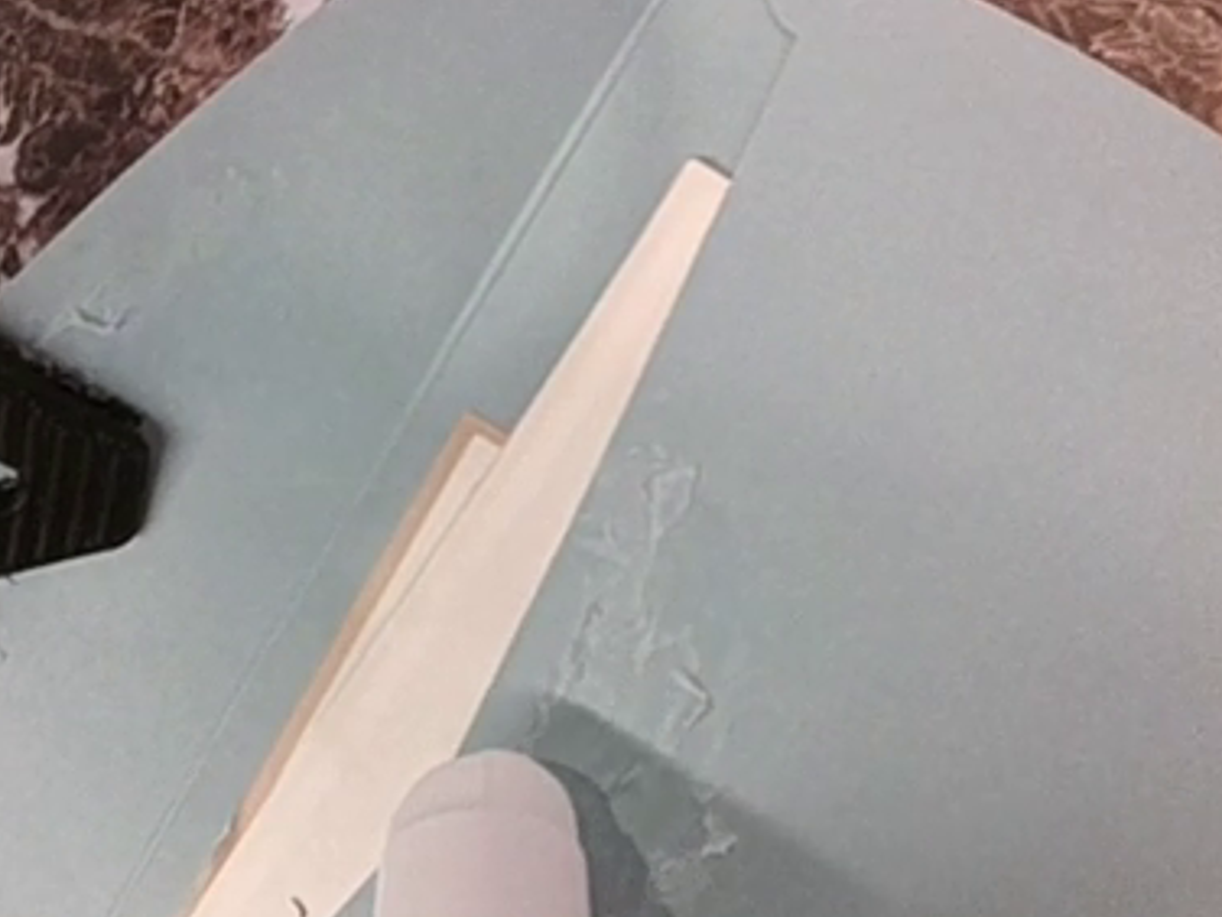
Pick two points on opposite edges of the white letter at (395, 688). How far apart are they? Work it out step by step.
Actual span ≈ 1.8 cm
Endpoints: (333, 653), (469, 731)
Span in the image = √((469 − 333)² + (731 − 653)²) = 157 px
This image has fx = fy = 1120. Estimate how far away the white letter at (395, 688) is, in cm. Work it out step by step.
Distance from the camera = focal length × actual span ÷ span in the image = 1120 × 1.8 ÷ 157 = 12.8 cm
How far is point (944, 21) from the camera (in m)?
0.105
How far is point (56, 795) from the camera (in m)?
0.143
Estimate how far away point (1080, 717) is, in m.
0.097
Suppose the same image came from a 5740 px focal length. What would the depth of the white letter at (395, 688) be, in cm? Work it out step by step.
Distance from the camera = focal length × actual span ÷ span in the image = 5740 × 1.8 ÷ 157 = 65.8 cm
